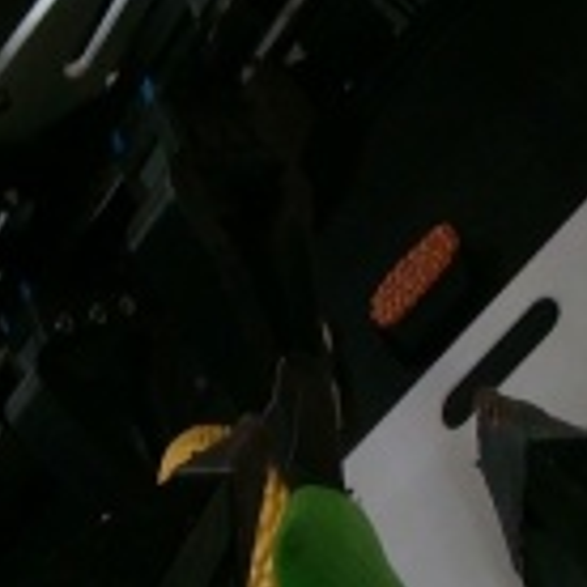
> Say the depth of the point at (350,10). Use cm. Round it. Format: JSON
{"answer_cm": 70}
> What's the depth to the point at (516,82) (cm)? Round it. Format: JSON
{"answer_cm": 48}
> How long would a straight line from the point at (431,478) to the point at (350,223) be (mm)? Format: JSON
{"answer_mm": 204}
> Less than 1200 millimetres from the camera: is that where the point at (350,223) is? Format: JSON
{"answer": true}
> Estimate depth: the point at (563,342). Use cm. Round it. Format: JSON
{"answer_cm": 35}
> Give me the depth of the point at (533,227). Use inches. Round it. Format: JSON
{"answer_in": 16}
